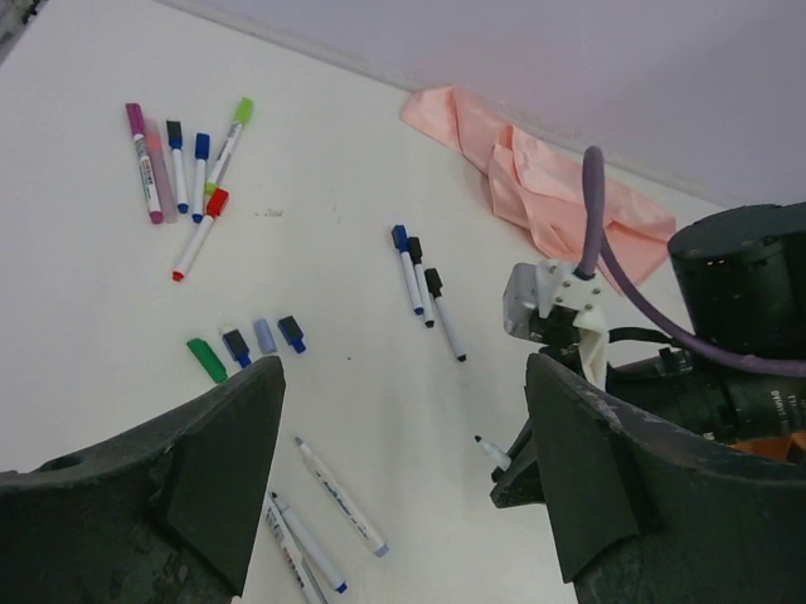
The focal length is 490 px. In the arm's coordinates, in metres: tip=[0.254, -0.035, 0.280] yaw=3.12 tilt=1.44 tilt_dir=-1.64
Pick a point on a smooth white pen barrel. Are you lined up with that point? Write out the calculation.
Smooth white pen barrel: at (275, 522)
Spot straight below the gripper: (273, 506)
Error right in the image ≈ 0.002 m
Error up in the image ≈ -0.013 m
Image right, in the arm's axes = (cos(yaw), sin(yaw)) = (cos(3.12), sin(3.12)) = (-1.000, 0.022)
Image up, in the arm's axes = (-sin(yaw), cos(yaw)) = (-0.022, -1.000)
Move = error right × image right + error up × image up = 0.002 × (-1.000, 0.022) + (-0.013) × (-0.022, -1.000) = (-0.002, 0.013) m
Target = tip + move = (0.254, -0.035) + (-0.002, 0.013) = (0.252, -0.022) m
Distance to move = √((-0.002)² + 0.013²) = 0.013 m
Lined up (within 0.02 m)? 0.013 < 0.02, so yes
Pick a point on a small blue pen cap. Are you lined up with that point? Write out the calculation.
Small blue pen cap: at (398, 233)
Spot straight below the gripper: (273, 506)
Error right in the image ≈ 0.091 m
Error up in the image ≈ 0.277 m
Image right, in the arm's axes = (cos(yaw), sin(yaw)) = (cos(3.12), sin(3.12)) = (-1.000, 0.022)
Image up, in the arm's axes = (-sin(yaw), cos(yaw)) = (-0.022, -1.000)
Move = error right × image right + error up × image up = 0.091 × (-1.000, 0.022) + 0.277 × (-0.022, -1.000) = (-0.097, -0.275) m
Target = tip + move = (0.254, -0.035) + (-0.097, -0.275) = (0.157, -0.310) m
Distance to move = √((-0.097)² + (-0.275)²) = 0.292 m
Lined up (within 0.02 m)? 0.292 ≥ 0.02, so no
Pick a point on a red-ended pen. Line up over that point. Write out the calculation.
Red-ended pen: at (219, 198)
Spot straight below the gripper: (273, 506)
Error right in the image ≈ -0.090 m
Error up in the image ≈ 0.265 m
Image right, in the arm's axes = (cos(yaw), sin(yaw)) = (cos(3.12), sin(3.12)) = (-1.000, 0.022)
Image up, in the arm's axes = (-sin(yaw), cos(yaw)) = (-0.022, -1.000)
Move = error right × image right + error up × image up = -0.090 × (-1.000, 0.022) + 0.265 × (-0.022, -1.000) = (0.084, -0.267) m
Target = tip + move = (0.254, -0.035) + (0.084, -0.267) = (0.338, -0.302) m
Distance to move = √(0.084² + (-0.267)²) = 0.280 m
Already lined up (within 0.02 m)? 0.280 ≥ 0.02, so no
